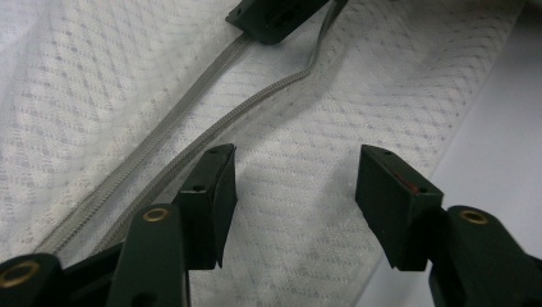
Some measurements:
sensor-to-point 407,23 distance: 14.4 cm
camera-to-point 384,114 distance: 12.5 cm
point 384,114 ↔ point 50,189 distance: 14.3 cm
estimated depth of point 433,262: 6.6 cm
